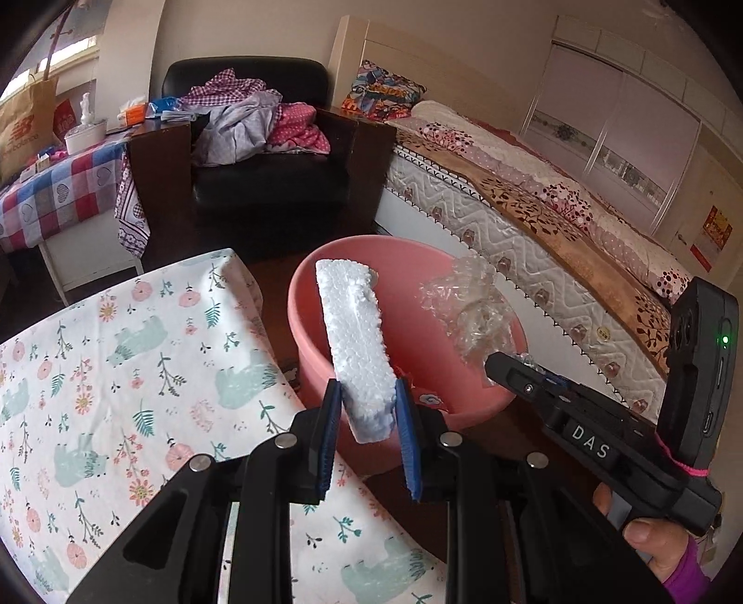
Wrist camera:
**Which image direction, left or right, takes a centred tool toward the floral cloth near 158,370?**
left

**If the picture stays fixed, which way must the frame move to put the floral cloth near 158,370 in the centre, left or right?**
left

